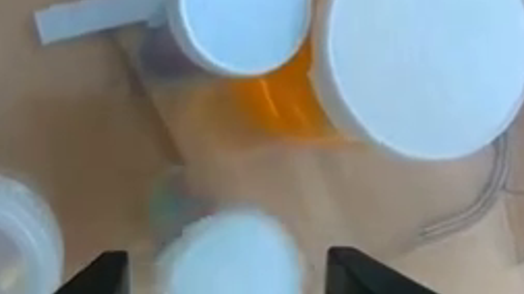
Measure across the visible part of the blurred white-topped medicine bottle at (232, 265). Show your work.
Real size ≈ 2.6 cm
Edges: (156, 270), (301, 261)
Size in pixels = √((301 − 156)² + (270 − 261)²) = 145 px
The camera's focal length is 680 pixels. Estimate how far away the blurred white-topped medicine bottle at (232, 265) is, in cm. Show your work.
Depth = focal length × real size ÷ size in pixels = 680 × 2.6 ÷ 145 = 12.2 cm
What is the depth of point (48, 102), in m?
0.18
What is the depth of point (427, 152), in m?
0.13
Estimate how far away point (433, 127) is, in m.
0.13
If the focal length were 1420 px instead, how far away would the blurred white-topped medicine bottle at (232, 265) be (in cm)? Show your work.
Depth = focal length × real size ÷ size in pixels = 1420 × 2.6 ÷ 145 = 25.5 cm
